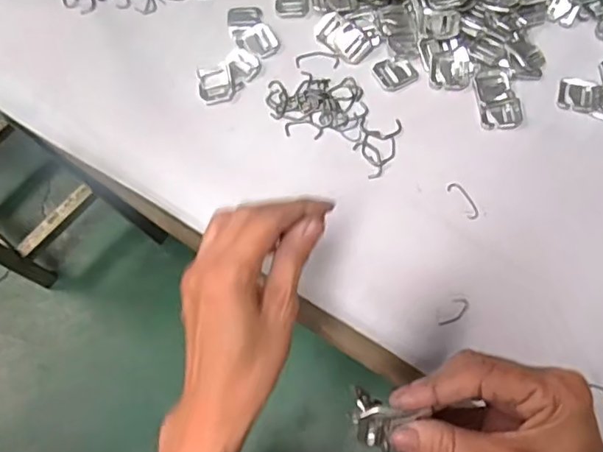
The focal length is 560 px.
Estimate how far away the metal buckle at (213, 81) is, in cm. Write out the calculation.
Edges: (220, 63), (228, 101)
Actual span ~ 3.4 cm
Span in pixels = sqrt((228 - 220)**2 + (101 - 63)**2) = 39 px
Distance from the camera = focal length * actual span / span in pixels = 560 * 3.4 / 39 = 48.8 cm
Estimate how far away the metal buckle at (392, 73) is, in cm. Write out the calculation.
Edges: (377, 81), (411, 63)
Actual span ~ 3.4 cm
Span in pixels = sqrt((411 - 377)**2 + (81 - 63)**2) = 38 px
Distance from the camera = focal length * actual span / span in pixels = 560 * 3.4 / 38 = 50.1 cm
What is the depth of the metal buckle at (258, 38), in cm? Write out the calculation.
Edges: (246, 29), (276, 52)
Actual span ~ 3.4 cm
Span in pixels = sqrt((276 - 246)**2 + (52 - 29)**2) = 38 px
Distance from the camera = focal length * actual span / span in pixels = 560 * 3.4 / 38 = 50.1 cm
